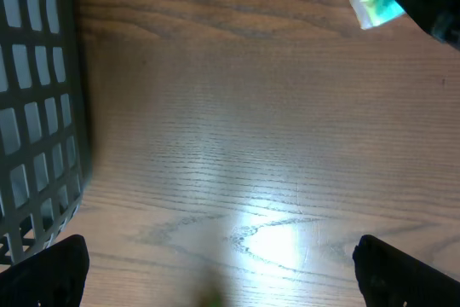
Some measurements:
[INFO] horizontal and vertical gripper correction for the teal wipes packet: Right by 12 centimeters, then up by 8 centimeters
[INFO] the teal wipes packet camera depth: 21 centimeters
